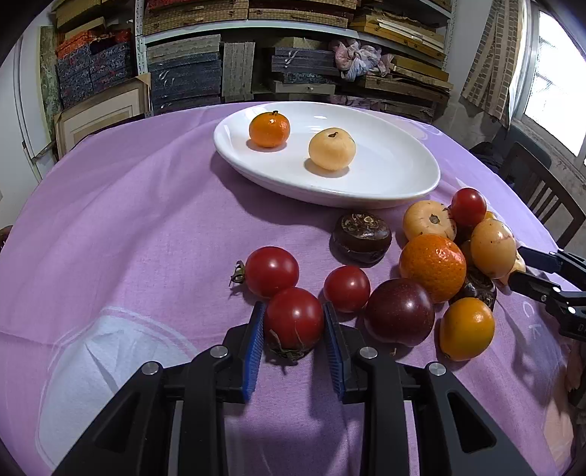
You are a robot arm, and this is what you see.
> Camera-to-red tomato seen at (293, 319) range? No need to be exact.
10 cm.
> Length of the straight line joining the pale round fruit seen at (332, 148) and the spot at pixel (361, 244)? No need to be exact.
10 cm.
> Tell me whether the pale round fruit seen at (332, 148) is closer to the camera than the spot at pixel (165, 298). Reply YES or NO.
NO.
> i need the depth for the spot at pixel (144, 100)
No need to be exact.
83 cm.
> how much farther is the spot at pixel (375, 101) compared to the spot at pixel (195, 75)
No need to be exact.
24 cm.
